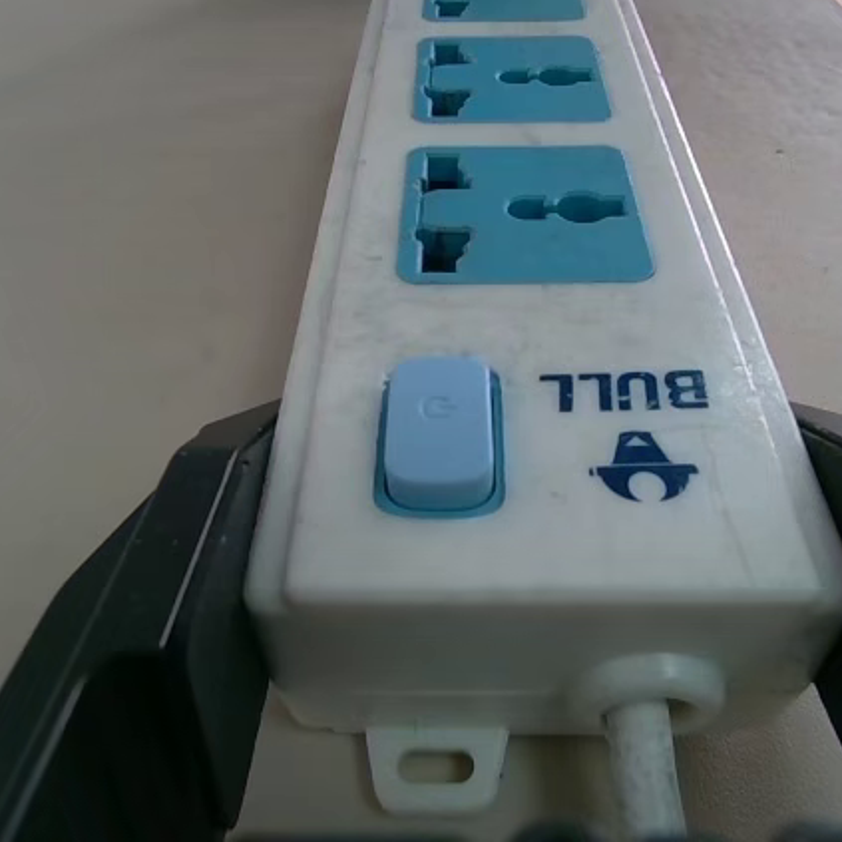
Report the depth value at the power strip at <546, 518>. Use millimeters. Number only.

75

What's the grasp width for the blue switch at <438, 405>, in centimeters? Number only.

1.1

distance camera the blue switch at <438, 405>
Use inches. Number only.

3.2

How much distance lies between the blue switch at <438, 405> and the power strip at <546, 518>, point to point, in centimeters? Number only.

1.6

